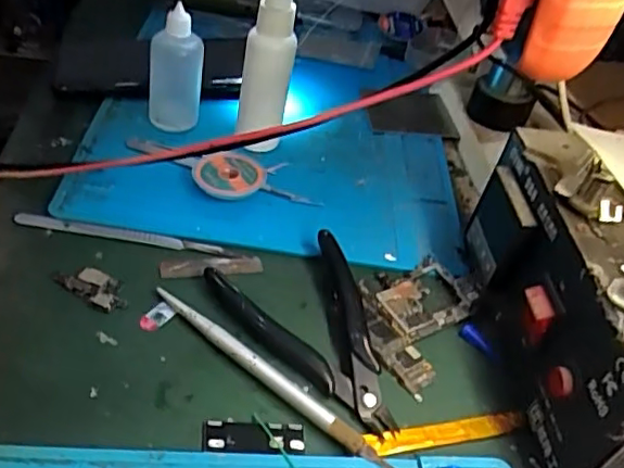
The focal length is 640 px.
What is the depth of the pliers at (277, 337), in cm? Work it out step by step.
Edges: (320, 230), (385, 432)
True span parallel to the image plane ~ 10.6 cm
Apparent span = sqrt((385 - 320)**2 + (432 - 230)**2) = 212 px
Distance = focal length * true span / apparent span = 640 * 10.6 / 212 = 32.0 cm
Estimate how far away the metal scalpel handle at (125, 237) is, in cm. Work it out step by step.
Edges: (12, 217), (236, 254)
True span parallel to the image plane ~ 13.1 cm
Apparent span = sqrt((236 - 12)**2 + (254 - 217)**2) = 227 px
Distance = focal length * true span / apparent span = 640 * 13.1 / 227 = 36.9 cm
